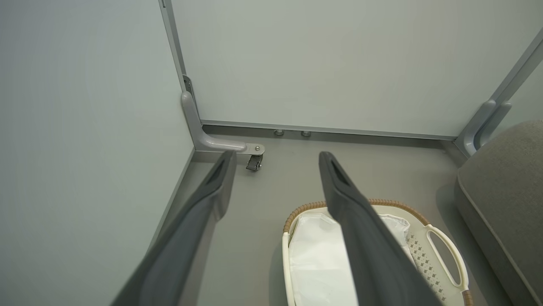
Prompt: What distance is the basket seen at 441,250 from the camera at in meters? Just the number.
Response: 0.379

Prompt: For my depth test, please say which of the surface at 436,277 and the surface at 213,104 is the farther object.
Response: surface at 213,104

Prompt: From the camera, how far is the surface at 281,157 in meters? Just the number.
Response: 0.708

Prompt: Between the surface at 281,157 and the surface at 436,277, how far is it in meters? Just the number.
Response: 0.482

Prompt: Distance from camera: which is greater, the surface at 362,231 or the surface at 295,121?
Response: surface at 295,121

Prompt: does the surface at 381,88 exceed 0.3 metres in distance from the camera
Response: yes

